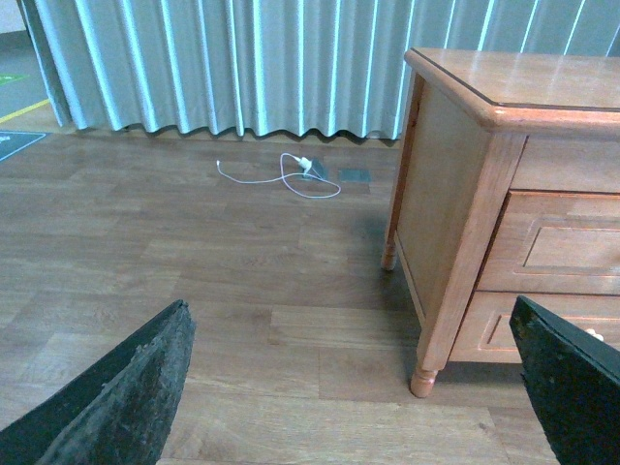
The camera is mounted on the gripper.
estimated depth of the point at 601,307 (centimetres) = 52.5
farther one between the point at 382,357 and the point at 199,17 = point at 199,17
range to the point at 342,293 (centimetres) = 89.8
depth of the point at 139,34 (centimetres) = 142.0
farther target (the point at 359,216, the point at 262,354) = point at 359,216
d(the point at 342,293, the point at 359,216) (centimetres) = 35.5
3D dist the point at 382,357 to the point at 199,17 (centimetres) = 132.3
